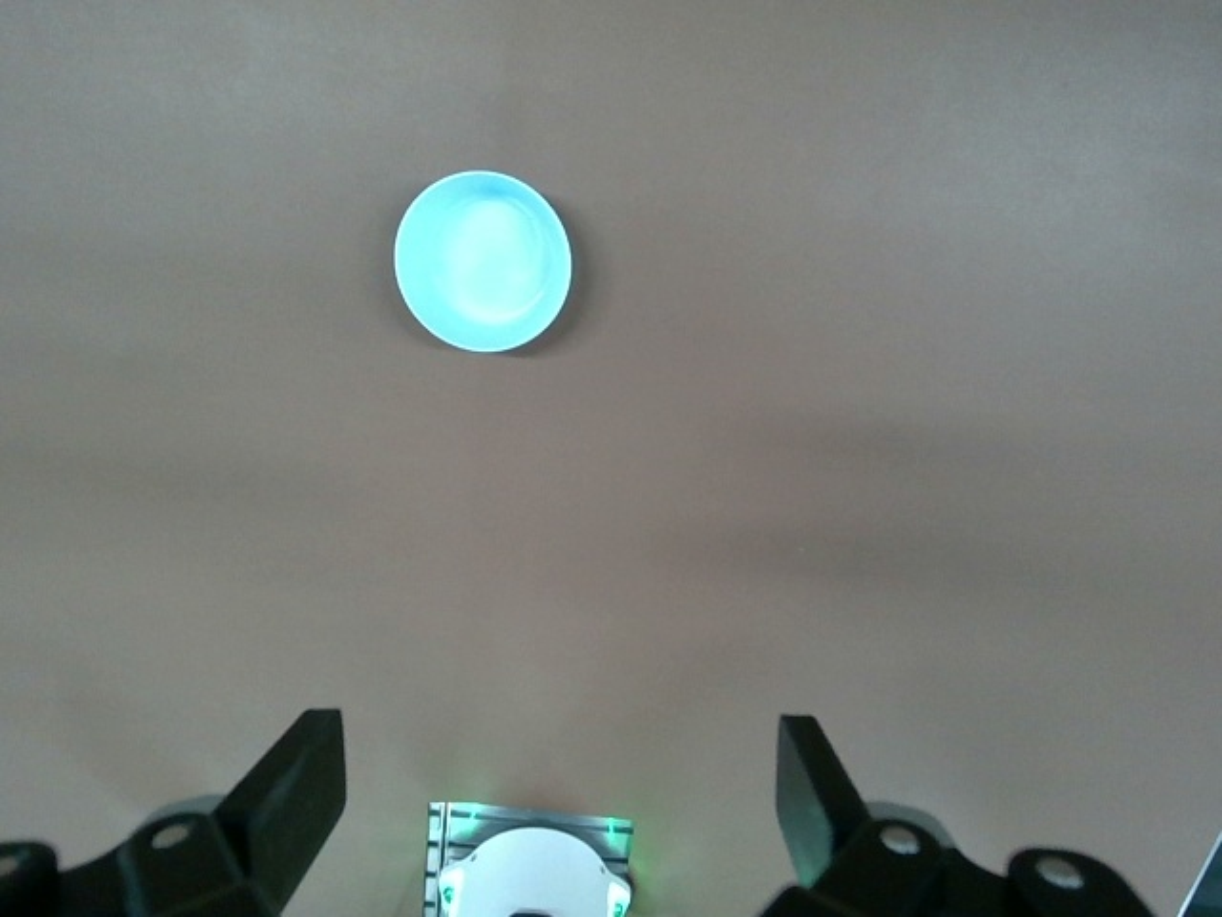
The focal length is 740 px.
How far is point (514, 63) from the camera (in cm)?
50.2
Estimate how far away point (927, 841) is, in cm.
10.3
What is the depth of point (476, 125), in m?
0.513
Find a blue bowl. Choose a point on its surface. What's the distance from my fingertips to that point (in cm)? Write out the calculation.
Where the fingertips would meet: pixel (567, 730), depth ≈ 16.4 cm
Blue bowl: pixel (484, 262), depth ≈ 54.0 cm
Ahead = object depth - fingertip depth = 54.0 - 16.4 = 37.6 cm
Right of the fingertips ≈ -8.6 cm
Down from the fingertips ≈ -20.5 cm
Distance = √(ahead² + right² + down²) = √(37.6² + (-8.6)² + (-20.5)²) = 43.7 cm
